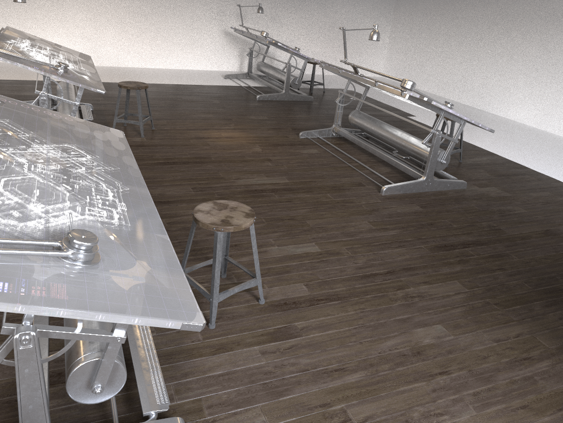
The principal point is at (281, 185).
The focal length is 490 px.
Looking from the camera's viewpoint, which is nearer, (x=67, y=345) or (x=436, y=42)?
(x=67, y=345)

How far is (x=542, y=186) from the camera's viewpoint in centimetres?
503

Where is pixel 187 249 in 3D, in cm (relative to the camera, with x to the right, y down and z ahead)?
(-48, 33, 251)

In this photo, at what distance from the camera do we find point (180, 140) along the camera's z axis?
5.20 metres

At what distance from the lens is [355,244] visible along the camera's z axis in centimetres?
340

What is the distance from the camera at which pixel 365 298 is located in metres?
2.79

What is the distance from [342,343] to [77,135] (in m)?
1.81

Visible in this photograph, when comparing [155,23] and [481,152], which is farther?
[155,23]

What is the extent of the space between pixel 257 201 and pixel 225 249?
1.18m

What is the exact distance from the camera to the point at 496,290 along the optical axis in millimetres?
3018

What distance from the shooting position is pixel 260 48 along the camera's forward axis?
9994 millimetres

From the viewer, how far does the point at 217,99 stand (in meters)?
7.29

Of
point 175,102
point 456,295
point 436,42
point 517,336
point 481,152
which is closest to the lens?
point 517,336

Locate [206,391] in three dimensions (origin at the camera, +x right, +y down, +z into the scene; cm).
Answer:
(-31, 86, 203)

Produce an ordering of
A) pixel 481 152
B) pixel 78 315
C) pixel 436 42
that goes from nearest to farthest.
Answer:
pixel 78 315 → pixel 481 152 → pixel 436 42

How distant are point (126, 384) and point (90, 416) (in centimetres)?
19

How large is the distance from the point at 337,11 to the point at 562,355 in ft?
29.9

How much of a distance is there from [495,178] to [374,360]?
345 cm

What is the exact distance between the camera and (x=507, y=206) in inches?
173

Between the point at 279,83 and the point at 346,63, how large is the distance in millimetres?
4152

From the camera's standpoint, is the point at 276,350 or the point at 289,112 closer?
the point at 276,350

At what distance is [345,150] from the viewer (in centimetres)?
549

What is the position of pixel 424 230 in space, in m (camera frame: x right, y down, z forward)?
(1.09, 0.34, 3.73)
